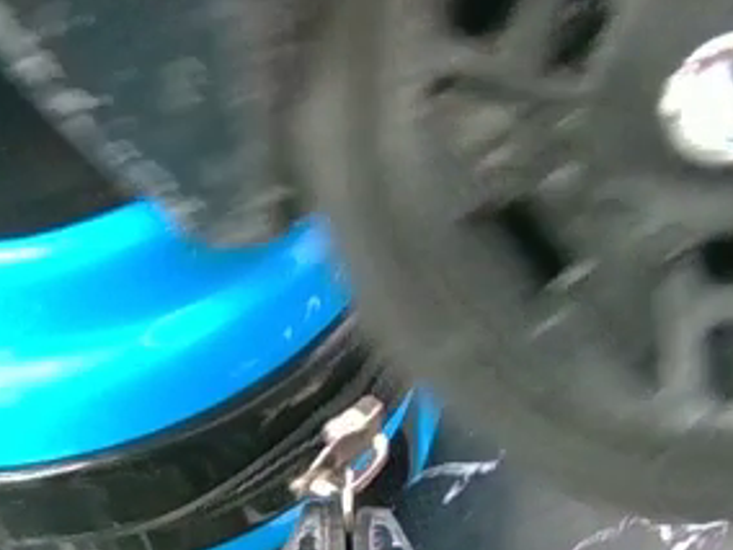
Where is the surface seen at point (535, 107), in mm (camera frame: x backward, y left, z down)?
(-63, -10, -10)

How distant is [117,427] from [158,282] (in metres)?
0.019

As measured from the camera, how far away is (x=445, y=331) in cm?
6.3

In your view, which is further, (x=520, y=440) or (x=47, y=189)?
(x=47, y=189)

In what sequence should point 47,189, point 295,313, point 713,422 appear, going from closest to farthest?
point 713,422, point 47,189, point 295,313

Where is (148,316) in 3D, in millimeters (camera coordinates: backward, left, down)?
(-109, 23, 5)

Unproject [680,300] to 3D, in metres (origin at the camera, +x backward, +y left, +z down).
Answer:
(-0.063, -0.019, 0.002)

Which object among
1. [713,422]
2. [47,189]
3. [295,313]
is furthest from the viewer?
[295,313]

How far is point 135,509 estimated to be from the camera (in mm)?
123

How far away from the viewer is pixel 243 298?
113mm

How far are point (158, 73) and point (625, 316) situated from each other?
0.110 ft

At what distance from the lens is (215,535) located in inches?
5.20

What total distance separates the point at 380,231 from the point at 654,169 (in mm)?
17

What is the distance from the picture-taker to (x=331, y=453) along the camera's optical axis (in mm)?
134

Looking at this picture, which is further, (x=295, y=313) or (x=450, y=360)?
(x=295, y=313)

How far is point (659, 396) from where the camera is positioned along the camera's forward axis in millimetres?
62

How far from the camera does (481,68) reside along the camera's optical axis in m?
0.062

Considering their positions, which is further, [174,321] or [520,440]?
[174,321]

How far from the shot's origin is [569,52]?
0.063 metres

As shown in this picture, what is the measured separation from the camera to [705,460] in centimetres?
6.2
